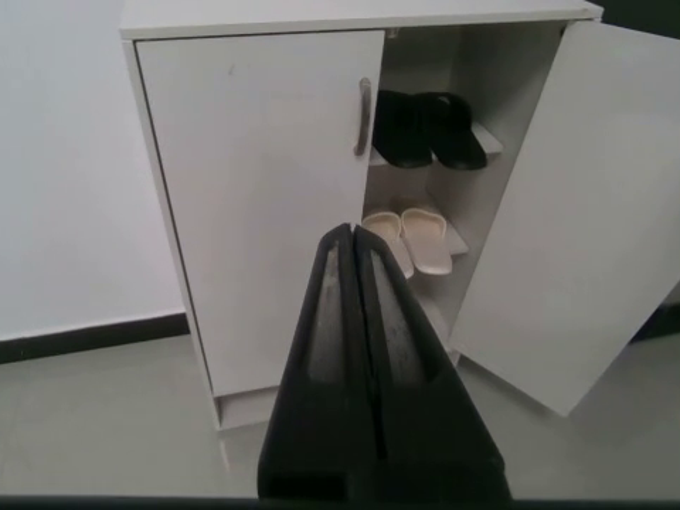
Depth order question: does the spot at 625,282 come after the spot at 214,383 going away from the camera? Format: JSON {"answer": false}
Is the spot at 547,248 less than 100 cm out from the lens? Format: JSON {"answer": true}
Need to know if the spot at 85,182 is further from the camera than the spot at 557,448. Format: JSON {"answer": false}
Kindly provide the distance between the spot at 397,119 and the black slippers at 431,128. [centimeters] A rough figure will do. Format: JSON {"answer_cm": 5}
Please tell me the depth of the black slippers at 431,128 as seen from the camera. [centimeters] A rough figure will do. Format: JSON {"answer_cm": 70}
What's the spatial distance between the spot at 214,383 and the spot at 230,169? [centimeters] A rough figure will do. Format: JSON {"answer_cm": 41}
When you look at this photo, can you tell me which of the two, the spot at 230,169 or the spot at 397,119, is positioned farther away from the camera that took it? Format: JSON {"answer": "spot at 397,119"}
